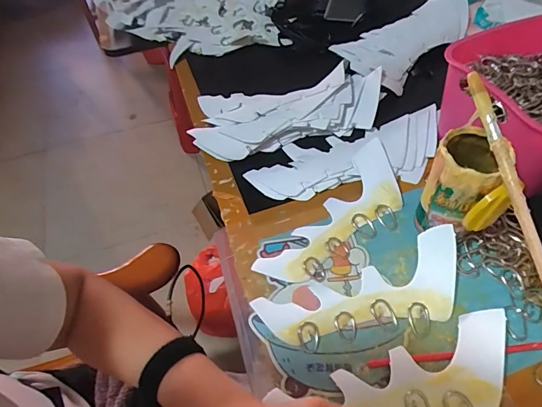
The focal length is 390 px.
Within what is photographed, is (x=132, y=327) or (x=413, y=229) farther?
(x=413, y=229)

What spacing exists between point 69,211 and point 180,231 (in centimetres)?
47.7

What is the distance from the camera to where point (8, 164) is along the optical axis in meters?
1.593

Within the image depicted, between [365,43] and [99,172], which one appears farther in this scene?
[99,172]

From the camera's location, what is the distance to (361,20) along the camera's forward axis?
0.700 meters

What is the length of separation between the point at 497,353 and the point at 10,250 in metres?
0.427

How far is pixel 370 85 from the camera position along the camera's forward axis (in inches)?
22.68

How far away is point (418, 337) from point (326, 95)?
0.343 metres

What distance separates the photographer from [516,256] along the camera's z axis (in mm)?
426

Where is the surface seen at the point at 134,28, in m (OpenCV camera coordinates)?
(-0.268, -0.342, 0.770)

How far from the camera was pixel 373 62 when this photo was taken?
24.82 inches

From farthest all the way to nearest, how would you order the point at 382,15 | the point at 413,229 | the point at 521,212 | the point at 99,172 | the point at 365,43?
the point at 99,172, the point at 382,15, the point at 365,43, the point at 413,229, the point at 521,212

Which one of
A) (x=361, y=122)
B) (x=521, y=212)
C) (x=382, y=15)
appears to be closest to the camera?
(x=521, y=212)

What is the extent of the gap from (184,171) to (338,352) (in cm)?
125.1

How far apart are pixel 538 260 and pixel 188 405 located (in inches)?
12.14

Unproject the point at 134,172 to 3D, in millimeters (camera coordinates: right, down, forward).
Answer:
(-530, -120, 1530)

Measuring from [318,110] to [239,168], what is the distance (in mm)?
139

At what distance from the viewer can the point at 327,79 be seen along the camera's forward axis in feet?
1.944

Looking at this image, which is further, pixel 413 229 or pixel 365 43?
pixel 365 43

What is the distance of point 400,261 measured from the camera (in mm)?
436

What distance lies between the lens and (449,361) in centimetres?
36.5

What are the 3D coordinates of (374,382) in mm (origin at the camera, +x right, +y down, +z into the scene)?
(96, 166, 364)

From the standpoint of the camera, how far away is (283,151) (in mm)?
551
